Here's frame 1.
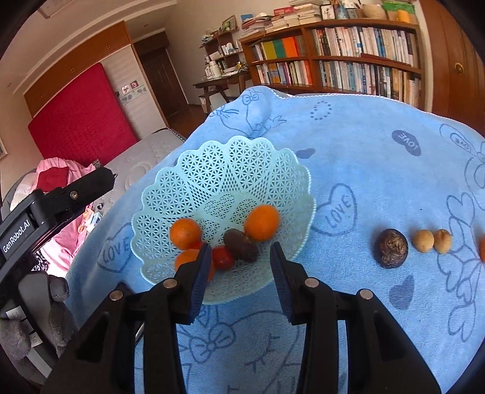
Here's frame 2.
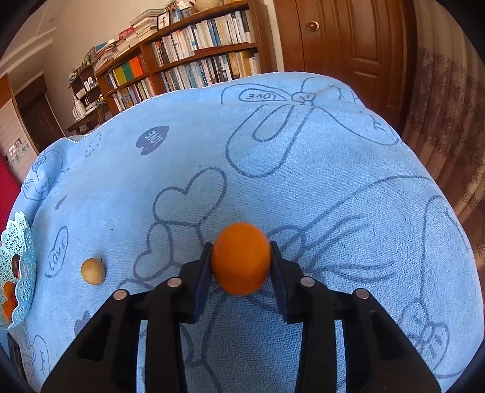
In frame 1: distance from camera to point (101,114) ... 2.174 m
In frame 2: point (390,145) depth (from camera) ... 0.169 m
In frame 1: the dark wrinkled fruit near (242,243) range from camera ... 0.177 m
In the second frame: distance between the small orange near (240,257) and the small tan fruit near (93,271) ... 0.134 m
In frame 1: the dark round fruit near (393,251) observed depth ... 0.128 m
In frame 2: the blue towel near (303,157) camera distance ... 0.172 m
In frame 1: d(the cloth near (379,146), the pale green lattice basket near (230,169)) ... 0.259 m
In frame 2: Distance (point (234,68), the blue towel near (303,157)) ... 0.998 m
